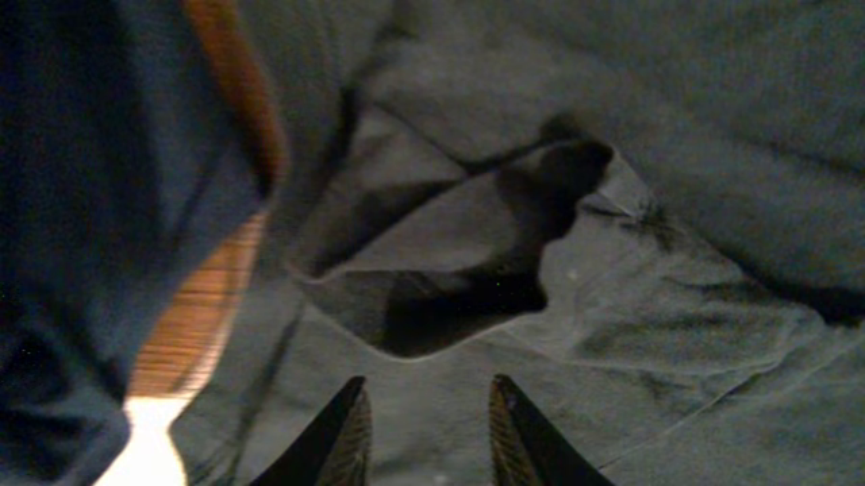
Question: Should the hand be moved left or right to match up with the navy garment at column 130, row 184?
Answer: Hmm, left.

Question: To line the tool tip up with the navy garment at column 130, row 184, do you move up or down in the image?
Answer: Up, in the image.

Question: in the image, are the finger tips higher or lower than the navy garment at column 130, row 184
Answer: The finger tips are lower in the image.

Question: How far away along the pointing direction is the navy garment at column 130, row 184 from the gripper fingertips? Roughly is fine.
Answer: 3cm or so.

